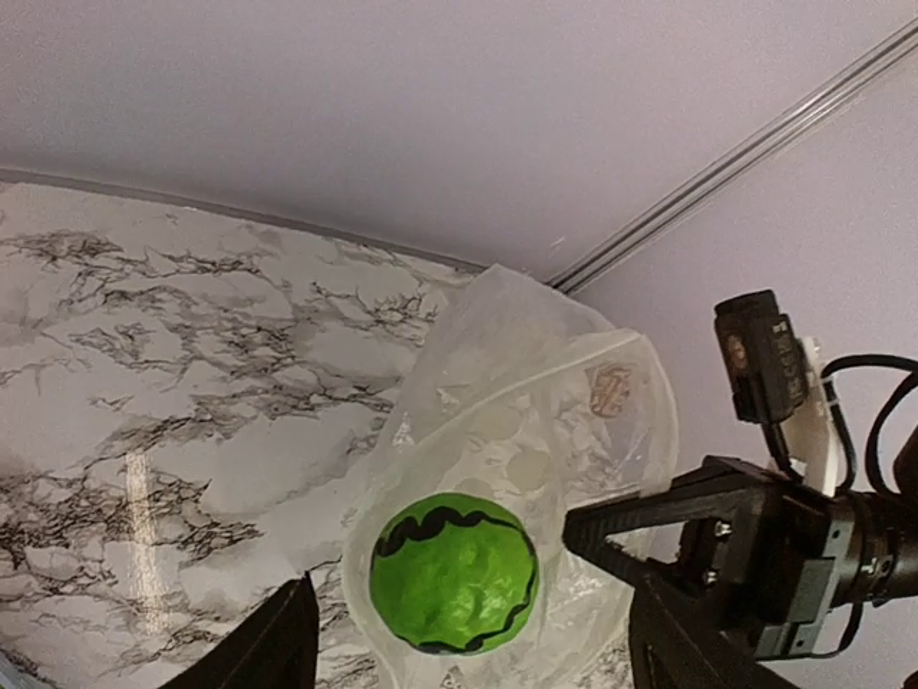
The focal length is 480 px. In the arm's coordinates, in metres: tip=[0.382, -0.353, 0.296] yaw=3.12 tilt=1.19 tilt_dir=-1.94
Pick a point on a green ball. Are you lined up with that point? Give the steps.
Green ball: at (453, 567)
Going straight down, the gripper lands at: (206, 618)
Offset right in the picture ≈ 0.050 m
Offset up in the picture ≈ 0.025 m
Picture right, in the arm's axes = (cos(yaw), sin(yaw)) = (cos(3.12), sin(3.12)) = (-1.000, 0.022)
Picture up, in the arm's axes = (-sin(yaw), cos(yaw)) = (-0.022, -1.000)
Move = offset right × picture right + offset up × picture up = 0.050 × (-1.000, 0.022) + 0.025 × (-0.022, -1.000) = (-0.051, -0.024) m
Target = tip + move = (0.382, -0.353) + (-0.051, -0.024) = (0.331, -0.377) m
Length of the move = √((-0.051)² + (-0.024)²) = 0.056 m
Lined up (within 0.02 m)? 0.056 ≥ 0.02, so no
